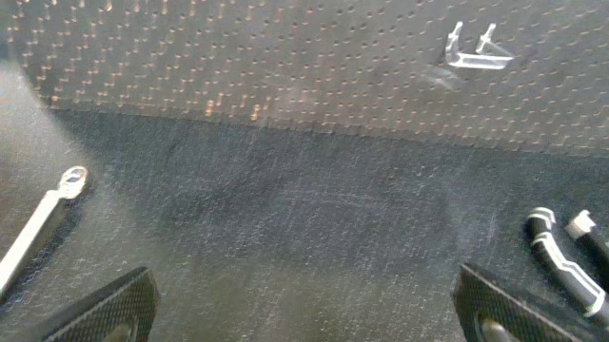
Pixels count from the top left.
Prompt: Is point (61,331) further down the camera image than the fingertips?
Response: Yes.

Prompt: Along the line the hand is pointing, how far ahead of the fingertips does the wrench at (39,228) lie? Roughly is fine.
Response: Still 11 centimetres.

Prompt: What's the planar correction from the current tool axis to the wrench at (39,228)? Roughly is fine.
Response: Move 21 centimetres left and 7 centimetres down.

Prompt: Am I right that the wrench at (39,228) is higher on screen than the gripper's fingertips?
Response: Yes.

